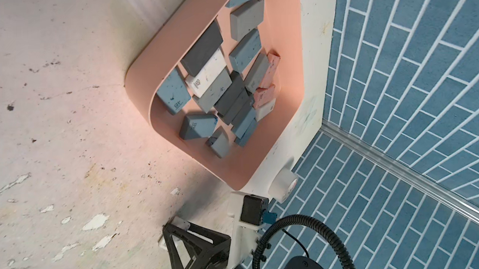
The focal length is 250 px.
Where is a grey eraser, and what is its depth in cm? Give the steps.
Pixel: (246, 17)
Endpoints: (230, 30), (264, 3)
Apparent size = √((264 − 230)² + (30 − 3)²) = 43 px
Actual size ≈ 4.7 cm
Depth = focal length × actual size / apparent size = 250 × 4.7 / 43 = 27.3 cm
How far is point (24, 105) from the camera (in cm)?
15.0
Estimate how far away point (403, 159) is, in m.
0.81
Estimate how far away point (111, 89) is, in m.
0.19
